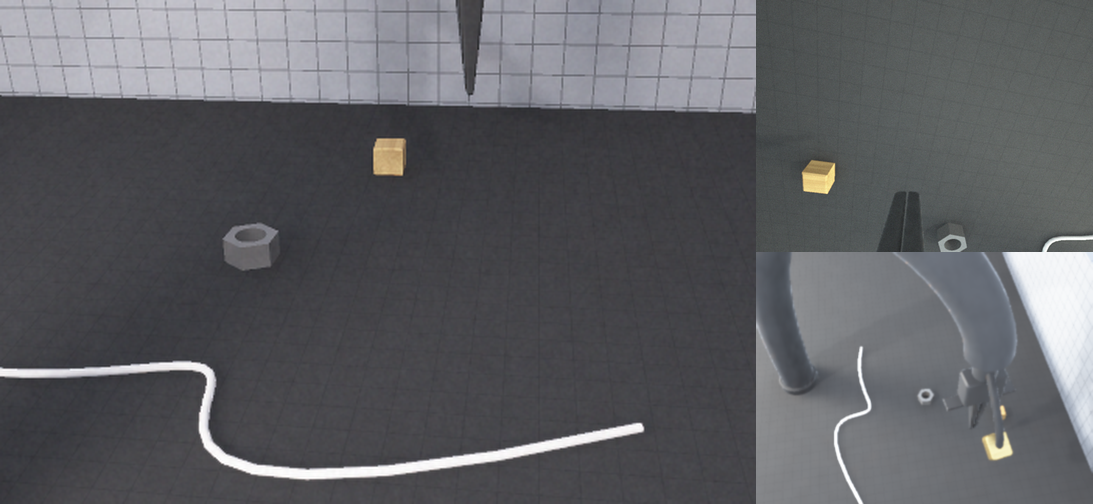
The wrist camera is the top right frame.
**What's the camera depth reading for the cube at x=818, y=176 in mm?**
around 202 mm

**Tell me the distance between the camera and the nut at x=950, y=233. Report lengths in mm.**
around 249 mm

**Is the spot at x=881, y=6 less than 90 mm away from where the picture was taken? Write 1 for yes and 0 for no.**
0

**Do you think the spot at x=1037, y=109 or the spot at x=1074, y=30 is closer to the camera?**
the spot at x=1074, y=30

**distance from camera to the spot at x=1042, y=195 in mm?**
around 250 mm

**Determine the distance from the cube at x=818, y=176 to the nut at x=950, y=233. Report lengths in mm.**
around 158 mm

**Measure the straight-line distance from the spot at x=1074, y=30 to the spot at x=838, y=177. Report lengths in mm.**
around 261 mm

